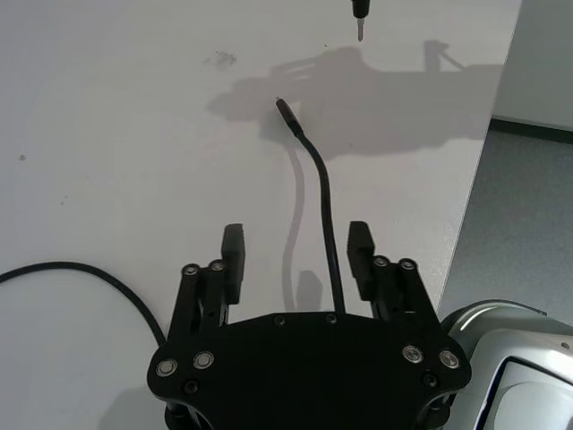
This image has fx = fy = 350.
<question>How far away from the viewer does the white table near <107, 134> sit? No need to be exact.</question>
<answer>28 centimetres or so.</answer>
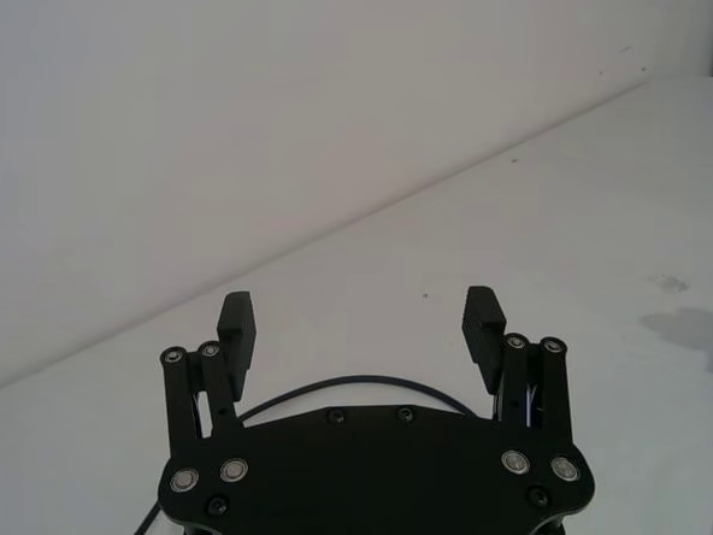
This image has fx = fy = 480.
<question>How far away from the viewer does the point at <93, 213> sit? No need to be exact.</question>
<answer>42 centimetres or so.</answer>
